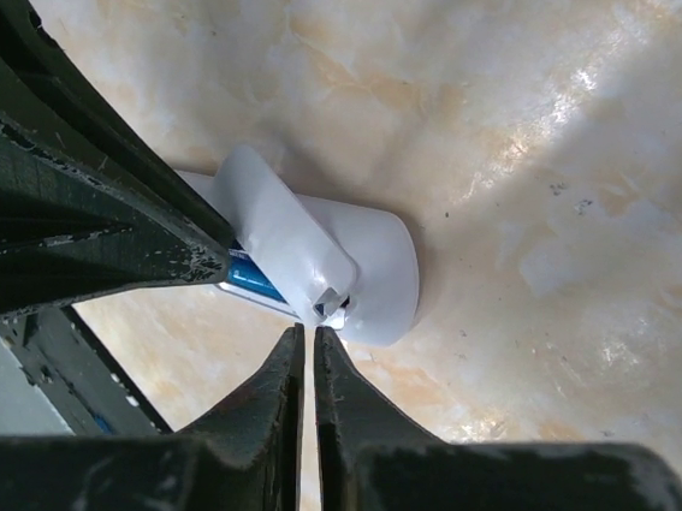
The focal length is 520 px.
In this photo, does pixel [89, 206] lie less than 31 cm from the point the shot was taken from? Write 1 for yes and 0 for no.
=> 1
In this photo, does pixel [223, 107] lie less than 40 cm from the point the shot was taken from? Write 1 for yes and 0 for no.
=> 1
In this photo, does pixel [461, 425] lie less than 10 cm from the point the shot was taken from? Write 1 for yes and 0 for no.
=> 0
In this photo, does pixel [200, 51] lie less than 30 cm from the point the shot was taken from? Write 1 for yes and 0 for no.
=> 1
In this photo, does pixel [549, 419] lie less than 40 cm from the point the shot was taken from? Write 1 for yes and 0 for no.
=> 1
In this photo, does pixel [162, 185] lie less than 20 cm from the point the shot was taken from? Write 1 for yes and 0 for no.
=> 1
